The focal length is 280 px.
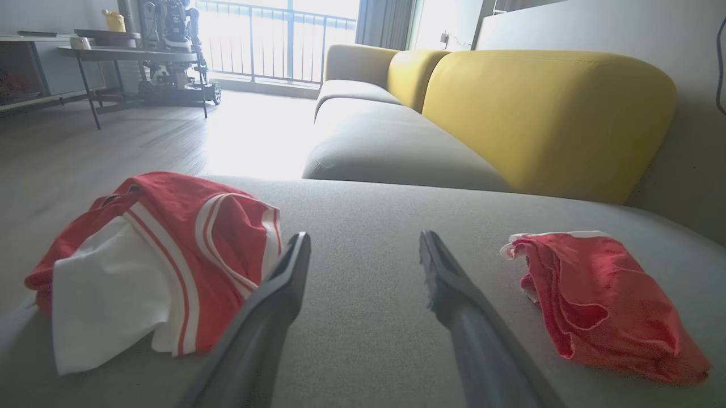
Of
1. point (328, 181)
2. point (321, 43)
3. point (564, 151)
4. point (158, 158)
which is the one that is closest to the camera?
point (328, 181)

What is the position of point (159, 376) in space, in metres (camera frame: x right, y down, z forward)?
(-0.143, 0.129, 0.190)

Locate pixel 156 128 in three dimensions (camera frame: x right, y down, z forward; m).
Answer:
(-1.376, -0.454, 1.837)

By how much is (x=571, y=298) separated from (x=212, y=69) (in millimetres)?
4159

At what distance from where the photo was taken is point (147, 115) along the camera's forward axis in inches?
81.16

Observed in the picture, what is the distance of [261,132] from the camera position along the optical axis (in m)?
2.016

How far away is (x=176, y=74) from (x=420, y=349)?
3037 millimetres

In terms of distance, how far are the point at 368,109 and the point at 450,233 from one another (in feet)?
3.250

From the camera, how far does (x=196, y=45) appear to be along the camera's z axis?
235.4 centimetres

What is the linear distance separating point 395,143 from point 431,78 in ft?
2.932

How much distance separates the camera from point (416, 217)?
403mm

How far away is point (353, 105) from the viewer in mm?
1319

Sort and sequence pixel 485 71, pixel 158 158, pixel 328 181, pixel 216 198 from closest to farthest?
pixel 216 198, pixel 328 181, pixel 485 71, pixel 158 158

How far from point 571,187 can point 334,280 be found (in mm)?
712

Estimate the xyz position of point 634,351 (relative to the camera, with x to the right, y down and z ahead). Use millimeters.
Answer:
(220, 126, 209)

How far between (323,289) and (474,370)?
223 millimetres

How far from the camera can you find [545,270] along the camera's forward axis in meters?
0.255

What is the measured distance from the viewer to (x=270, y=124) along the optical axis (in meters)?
2.205

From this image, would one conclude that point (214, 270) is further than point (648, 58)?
No

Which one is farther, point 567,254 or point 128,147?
point 128,147

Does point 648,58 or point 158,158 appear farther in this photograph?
point 158,158

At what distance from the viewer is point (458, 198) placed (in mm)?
483

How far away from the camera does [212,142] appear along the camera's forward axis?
172.1cm
